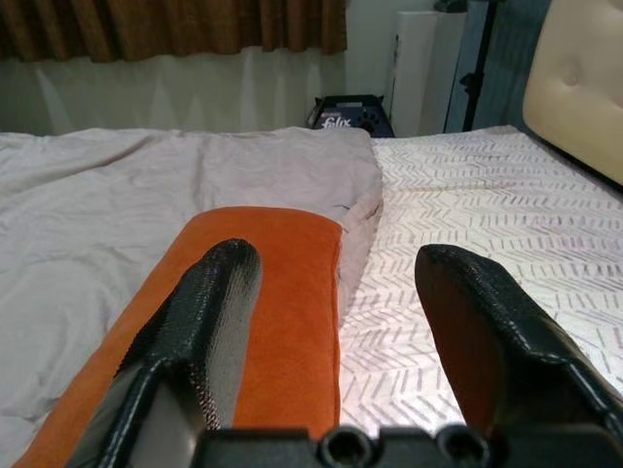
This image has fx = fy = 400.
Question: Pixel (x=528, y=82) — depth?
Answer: around 101 cm

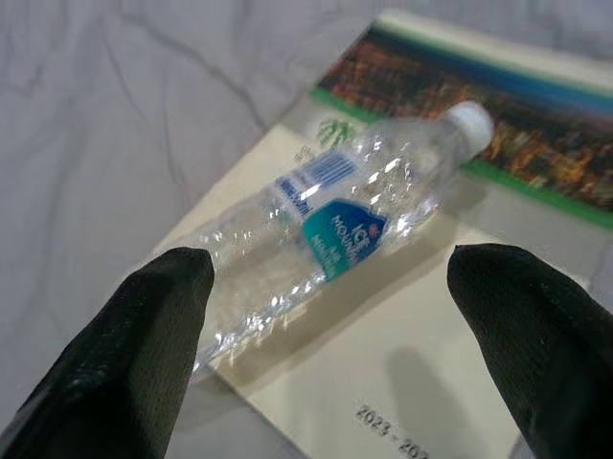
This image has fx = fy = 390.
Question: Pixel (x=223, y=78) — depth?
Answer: around 28 cm

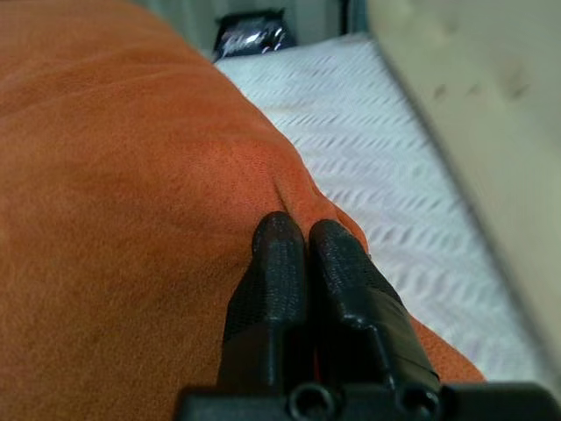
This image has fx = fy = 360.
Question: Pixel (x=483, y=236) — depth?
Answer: around 39 cm

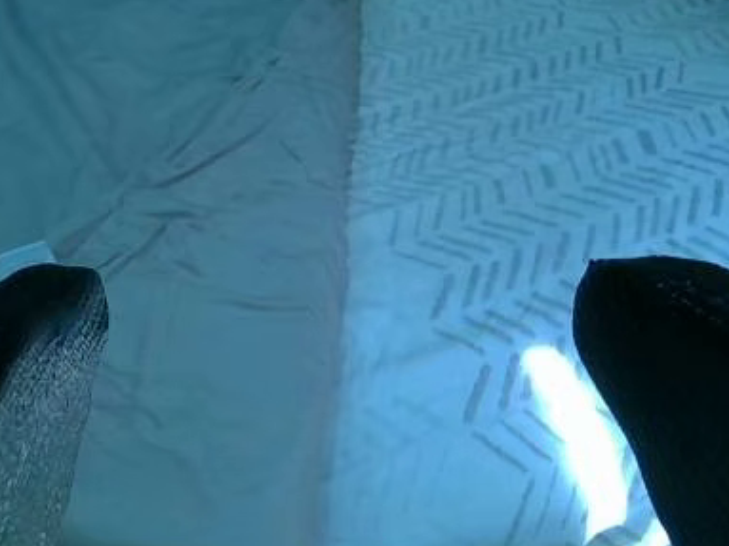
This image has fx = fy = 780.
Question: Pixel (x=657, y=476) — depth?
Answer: around 9 cm

